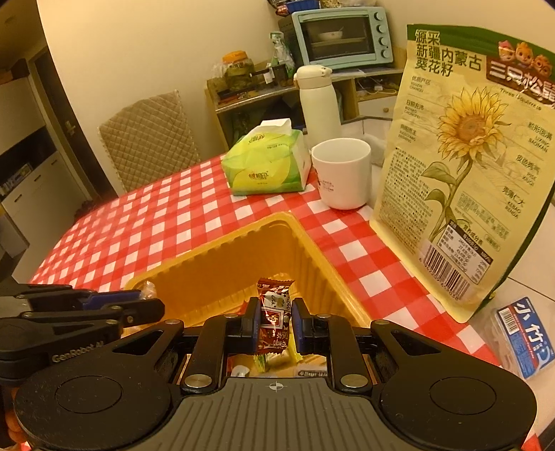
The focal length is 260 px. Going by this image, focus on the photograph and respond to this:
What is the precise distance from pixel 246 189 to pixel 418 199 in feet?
0.97

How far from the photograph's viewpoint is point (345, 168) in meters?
0.33

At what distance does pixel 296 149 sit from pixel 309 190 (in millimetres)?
72

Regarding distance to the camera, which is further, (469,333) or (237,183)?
(237,183)

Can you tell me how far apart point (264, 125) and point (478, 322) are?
0.41m

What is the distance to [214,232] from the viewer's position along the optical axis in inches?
16.64

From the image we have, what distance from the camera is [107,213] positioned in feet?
2.00

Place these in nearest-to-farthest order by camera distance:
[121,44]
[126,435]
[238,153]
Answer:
[126,435] → [238,153] → [121,44]

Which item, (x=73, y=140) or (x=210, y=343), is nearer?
(x=210, y=343)

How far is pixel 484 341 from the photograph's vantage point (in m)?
0.18

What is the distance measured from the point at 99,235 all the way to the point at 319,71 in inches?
23.27

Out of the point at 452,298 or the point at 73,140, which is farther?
the point at 73,140

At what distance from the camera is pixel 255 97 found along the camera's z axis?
3.135 feet

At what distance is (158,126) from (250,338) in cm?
124.3

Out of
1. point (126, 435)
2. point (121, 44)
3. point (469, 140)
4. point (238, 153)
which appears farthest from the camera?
point (121, 44)

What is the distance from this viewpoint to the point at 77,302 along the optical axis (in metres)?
0.16

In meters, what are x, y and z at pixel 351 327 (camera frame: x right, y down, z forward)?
(0.026, 0.035, 0.084)

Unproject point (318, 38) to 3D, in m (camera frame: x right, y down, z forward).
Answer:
(0.177, -0.820, 0.944)

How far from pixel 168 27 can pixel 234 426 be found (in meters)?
1.49

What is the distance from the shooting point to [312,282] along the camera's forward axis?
0.25 meters

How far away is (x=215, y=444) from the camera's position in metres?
0.04

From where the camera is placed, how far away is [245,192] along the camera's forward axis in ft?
1.54

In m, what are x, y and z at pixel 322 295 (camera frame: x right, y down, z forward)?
(0.041, 0.063, 0.233)
